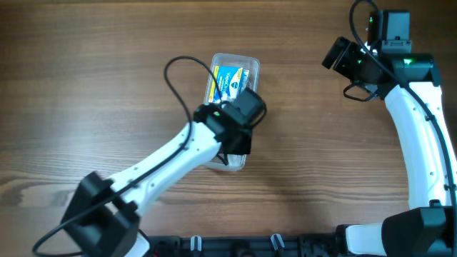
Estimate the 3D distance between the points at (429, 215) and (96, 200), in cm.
43.9
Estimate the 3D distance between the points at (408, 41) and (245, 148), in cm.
36.6
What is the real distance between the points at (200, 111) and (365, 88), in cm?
35.7
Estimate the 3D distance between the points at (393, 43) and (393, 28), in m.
0.025
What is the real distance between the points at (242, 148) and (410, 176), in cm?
34.3
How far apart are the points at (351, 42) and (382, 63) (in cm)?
16.7
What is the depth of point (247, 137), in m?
0.717
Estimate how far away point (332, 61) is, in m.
0.683
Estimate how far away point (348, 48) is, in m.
0.652
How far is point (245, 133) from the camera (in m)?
0.719
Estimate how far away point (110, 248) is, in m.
0.413
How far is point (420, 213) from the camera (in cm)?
39.4
